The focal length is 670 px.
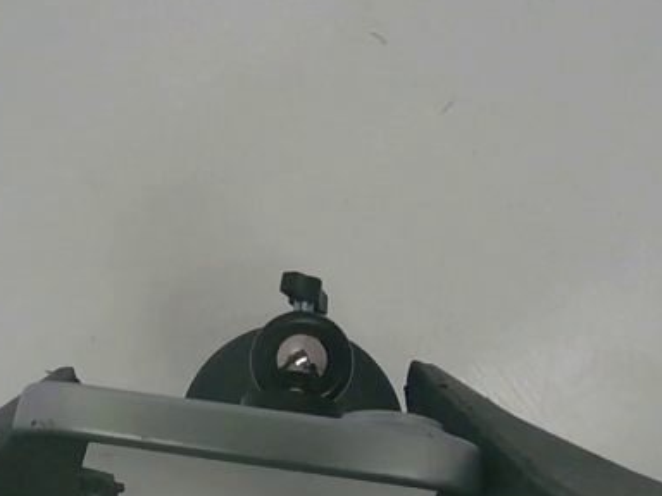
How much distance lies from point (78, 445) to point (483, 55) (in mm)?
414

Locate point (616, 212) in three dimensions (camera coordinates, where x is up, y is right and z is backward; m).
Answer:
(0.020, 0.166, -0.419)

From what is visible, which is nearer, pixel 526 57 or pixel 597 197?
pixel 597 197

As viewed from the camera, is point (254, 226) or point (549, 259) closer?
point (549, 259)

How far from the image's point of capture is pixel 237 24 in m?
0.494

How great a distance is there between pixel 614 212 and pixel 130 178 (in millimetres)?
313

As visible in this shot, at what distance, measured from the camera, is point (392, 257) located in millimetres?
427

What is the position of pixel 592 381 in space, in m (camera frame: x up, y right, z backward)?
(-0.076, 0.146, -0.391)

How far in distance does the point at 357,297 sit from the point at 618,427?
0.163m

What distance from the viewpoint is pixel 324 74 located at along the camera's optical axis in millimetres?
472

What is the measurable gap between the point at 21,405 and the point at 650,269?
0.385 meters

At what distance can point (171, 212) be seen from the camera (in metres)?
0.456

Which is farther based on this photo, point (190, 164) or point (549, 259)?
point (190, 164)

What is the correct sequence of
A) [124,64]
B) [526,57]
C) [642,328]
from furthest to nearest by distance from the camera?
[124,64] > [526,57] > [642,328]

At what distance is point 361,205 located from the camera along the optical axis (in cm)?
44.0

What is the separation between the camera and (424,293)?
41.8 centimetres

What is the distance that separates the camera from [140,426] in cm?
9.2

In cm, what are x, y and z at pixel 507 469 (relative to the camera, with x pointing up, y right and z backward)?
(-3.1, 2.4, -9.4)

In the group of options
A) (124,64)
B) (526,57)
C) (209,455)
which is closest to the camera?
(209,455)

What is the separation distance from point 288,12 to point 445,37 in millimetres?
111

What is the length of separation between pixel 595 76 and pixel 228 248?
0.833 ft

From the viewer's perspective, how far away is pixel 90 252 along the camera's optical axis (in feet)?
1.490

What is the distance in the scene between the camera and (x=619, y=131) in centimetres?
43.4
